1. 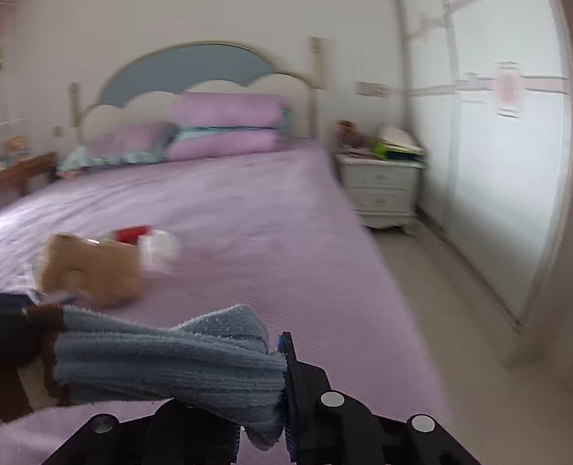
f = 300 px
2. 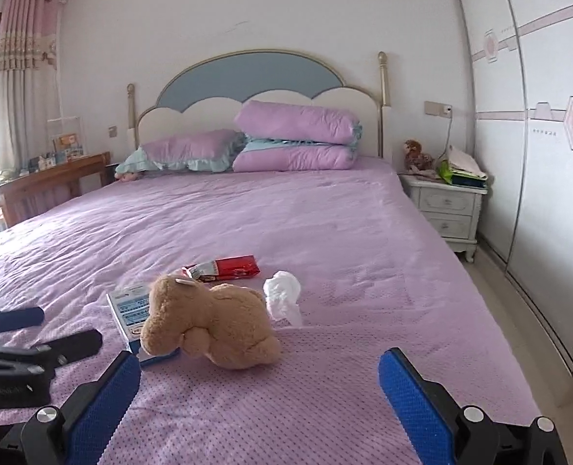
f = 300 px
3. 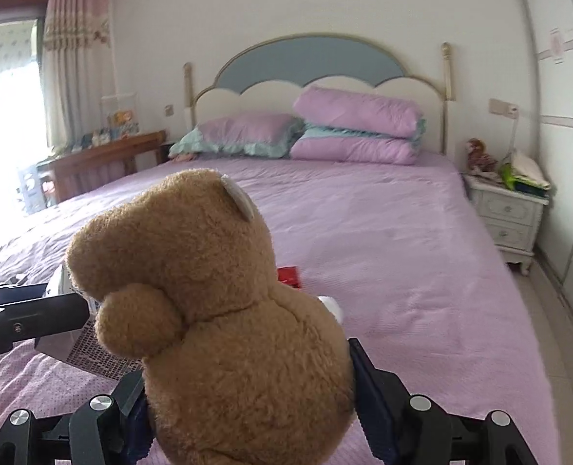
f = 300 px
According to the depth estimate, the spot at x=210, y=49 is 185 centimetres from the camera.
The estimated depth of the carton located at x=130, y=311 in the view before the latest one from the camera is 28 centimetres.
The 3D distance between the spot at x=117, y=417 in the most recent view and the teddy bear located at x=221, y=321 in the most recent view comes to 4 centimetres.
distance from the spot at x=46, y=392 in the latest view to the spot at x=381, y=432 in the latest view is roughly 33 centimetres
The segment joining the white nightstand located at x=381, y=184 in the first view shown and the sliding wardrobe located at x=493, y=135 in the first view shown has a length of 82 centimetres.
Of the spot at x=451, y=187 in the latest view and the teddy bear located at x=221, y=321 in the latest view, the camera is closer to the teddy bear located at x=221, y=321 in the latest view.
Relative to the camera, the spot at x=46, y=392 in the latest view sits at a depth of 20 centimetres.
